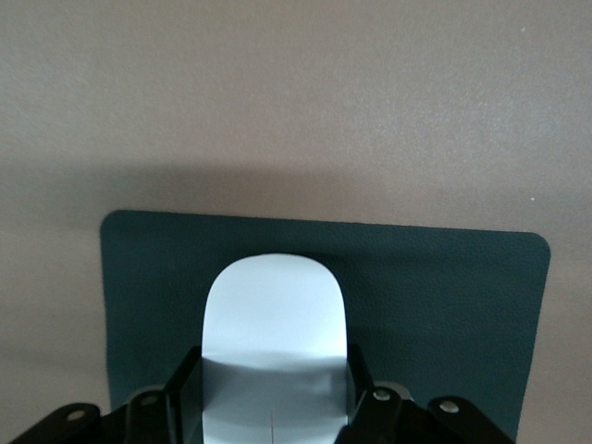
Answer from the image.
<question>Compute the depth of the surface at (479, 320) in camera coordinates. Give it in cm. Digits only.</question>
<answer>16.8</answer>
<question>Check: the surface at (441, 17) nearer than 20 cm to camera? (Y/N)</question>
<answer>Y</answer>
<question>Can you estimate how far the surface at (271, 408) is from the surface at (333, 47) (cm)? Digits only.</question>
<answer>14.8</answer>
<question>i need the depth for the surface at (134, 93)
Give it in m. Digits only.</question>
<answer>0.153</answer>
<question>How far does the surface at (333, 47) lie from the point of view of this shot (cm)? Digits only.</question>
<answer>14.7</answer>
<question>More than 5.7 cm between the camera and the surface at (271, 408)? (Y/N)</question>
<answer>Y</answer>
